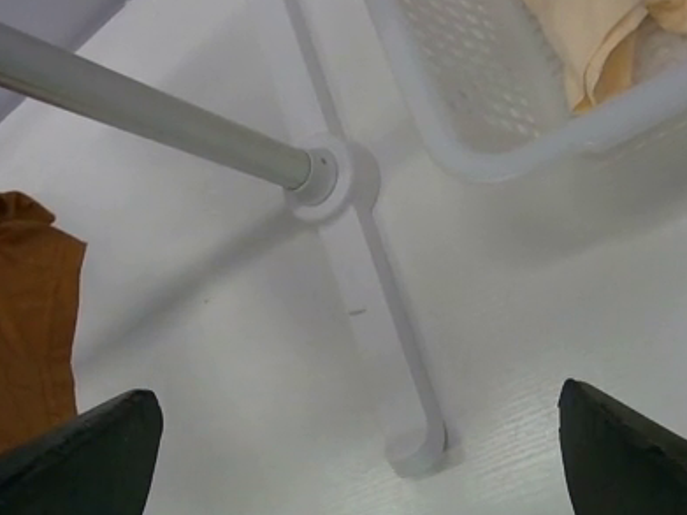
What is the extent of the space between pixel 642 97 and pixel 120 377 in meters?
0.429

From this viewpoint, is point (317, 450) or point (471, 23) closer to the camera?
point (471, 23)

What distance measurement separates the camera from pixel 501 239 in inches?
15.04

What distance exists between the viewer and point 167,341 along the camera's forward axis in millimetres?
516

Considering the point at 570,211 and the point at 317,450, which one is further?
the point at 317,450

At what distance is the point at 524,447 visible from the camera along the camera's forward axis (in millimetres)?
353

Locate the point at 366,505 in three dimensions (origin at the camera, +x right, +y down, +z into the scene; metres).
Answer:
(0.013, 0.146, 0.399)

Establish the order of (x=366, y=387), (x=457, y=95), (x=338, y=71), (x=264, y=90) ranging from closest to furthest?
1. (x=457, y=95)
2. (x=366, y=387)
3. (x=338, y=71)
4. (x=264, y=90)

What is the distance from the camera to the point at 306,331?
446 mm

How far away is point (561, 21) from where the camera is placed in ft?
1.116

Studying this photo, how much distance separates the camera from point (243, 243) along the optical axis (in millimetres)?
491

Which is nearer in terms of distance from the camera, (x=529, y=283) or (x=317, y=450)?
(x=529, y=283)

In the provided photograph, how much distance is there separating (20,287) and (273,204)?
0.188 meters

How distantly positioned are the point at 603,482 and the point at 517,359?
9.99 inches

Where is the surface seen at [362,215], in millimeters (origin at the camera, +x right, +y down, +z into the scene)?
(12, -25, 422)

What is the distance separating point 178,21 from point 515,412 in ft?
1.338

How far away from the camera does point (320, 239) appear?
0.452 m

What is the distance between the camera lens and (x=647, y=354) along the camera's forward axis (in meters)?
0.328

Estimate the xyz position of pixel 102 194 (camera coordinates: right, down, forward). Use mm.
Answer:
(-198, -51, 589)

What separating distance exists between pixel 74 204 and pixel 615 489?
0.576 meters

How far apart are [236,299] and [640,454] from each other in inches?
15.89

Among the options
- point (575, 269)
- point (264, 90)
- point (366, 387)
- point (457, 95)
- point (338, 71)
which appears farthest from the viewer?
point (264, 90)

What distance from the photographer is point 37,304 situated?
0.334m
